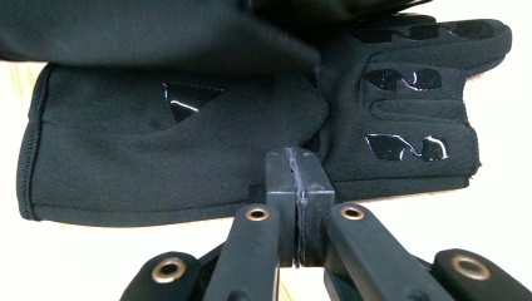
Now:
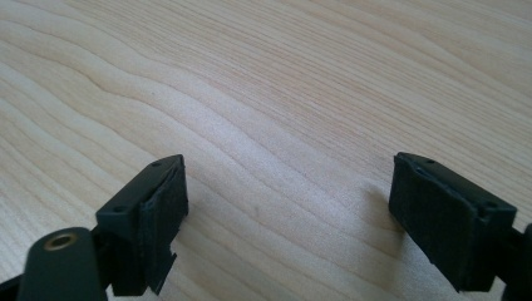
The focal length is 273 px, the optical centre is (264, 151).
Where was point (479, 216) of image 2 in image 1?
on the gripper
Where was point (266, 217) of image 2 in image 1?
out of view
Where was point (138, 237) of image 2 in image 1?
on the gripper
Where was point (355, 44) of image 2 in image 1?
out of view
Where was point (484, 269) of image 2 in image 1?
on the gripper
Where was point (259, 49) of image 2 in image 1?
out of view
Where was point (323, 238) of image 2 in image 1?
out of view
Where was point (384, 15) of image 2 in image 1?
out of view
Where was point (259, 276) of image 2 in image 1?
out of view
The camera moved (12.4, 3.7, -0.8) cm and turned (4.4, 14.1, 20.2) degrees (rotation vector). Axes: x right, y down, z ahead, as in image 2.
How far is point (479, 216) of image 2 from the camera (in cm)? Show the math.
Match in image 1: it moves with the camera, so can't triangulate
Estimated depth ≈ 5.9 cm
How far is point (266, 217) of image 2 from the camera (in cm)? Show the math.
Match in image 1: out of view, so can't triangulate
Estimated depth ≈ 10.2 cm
